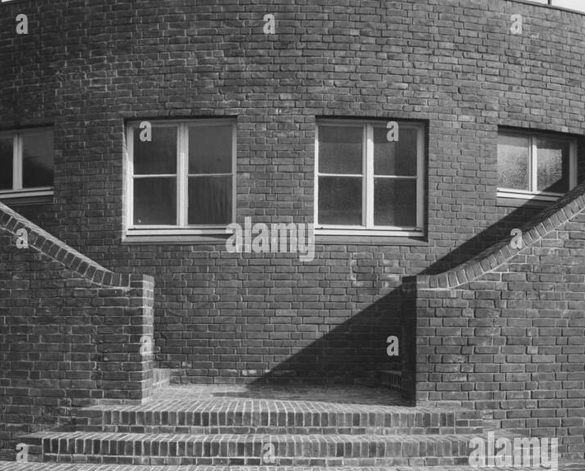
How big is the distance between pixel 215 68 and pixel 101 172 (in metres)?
1.91

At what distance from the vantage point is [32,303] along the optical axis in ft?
22.5

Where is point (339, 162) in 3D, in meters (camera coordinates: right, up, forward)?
(0.58, 0.91, 8.91)

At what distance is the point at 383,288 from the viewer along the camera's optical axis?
8657mm

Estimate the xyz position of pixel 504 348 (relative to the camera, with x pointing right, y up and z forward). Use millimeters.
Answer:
(2080, -1112, 6949)

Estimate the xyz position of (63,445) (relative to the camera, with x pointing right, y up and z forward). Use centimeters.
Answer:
(-204, -186, 613)

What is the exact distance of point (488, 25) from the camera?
362 inches

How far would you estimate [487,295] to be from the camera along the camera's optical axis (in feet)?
22.8

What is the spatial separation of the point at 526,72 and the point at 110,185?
5481 mm

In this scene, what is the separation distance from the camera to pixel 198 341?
332 inches

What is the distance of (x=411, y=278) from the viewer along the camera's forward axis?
7.04 metres

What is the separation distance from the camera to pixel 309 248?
8.61 metres

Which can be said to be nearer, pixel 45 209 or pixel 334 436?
pixel 334 436

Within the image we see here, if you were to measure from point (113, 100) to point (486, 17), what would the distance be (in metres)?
4.81

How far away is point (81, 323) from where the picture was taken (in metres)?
6.76

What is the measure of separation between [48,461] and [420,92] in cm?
599

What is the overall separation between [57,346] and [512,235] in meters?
5.51

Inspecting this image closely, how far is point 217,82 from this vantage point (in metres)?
8.77

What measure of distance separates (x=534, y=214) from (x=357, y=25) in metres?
3.30

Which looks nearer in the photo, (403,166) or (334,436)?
(334,436)

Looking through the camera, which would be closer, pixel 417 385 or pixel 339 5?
pixel 417 385
